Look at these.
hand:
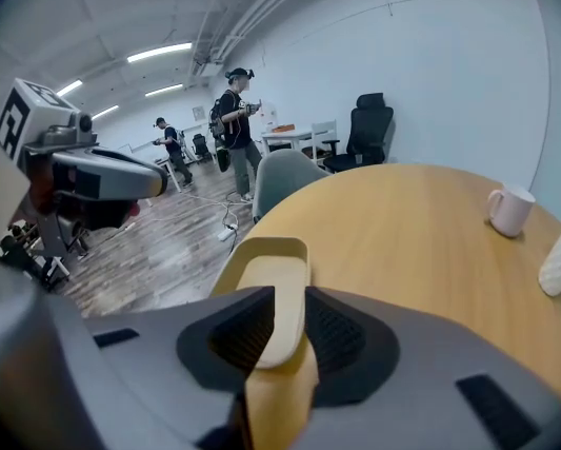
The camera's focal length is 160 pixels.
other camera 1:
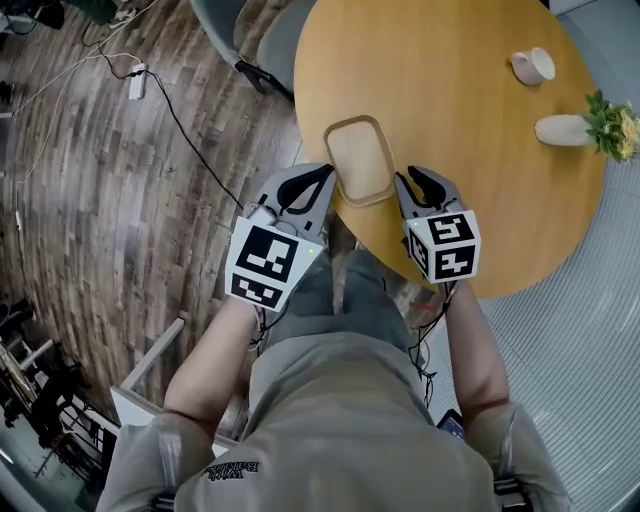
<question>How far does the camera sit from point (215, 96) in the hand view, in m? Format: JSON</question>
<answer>{"value_m": 4.62}</answer>
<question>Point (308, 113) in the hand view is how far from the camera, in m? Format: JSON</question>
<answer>{"value_m": 2.25}</answer>
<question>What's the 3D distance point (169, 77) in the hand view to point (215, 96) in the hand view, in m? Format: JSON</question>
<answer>{"value_m": 1.79}</answer>
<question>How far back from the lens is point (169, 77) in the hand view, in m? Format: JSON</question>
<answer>{"value_m": 3.28}</answer>
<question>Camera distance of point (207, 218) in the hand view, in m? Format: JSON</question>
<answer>{"value_m": 2.07}</answer>
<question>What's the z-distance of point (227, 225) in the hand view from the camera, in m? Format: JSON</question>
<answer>{"value_m": 1.87}</answer>
